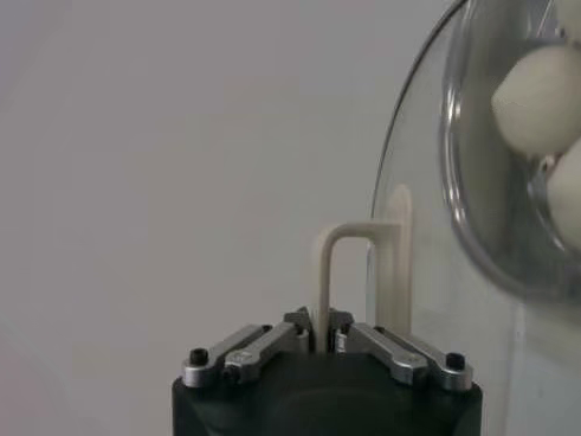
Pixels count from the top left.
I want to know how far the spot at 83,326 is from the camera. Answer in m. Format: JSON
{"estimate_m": 0.537}
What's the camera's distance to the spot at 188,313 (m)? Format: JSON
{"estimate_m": 0.539}
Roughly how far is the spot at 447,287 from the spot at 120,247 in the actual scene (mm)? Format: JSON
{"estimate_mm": 460}
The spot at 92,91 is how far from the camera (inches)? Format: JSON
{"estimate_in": 20.9}
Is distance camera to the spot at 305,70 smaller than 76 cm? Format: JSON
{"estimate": true}
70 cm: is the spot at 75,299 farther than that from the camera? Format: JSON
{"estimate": false}
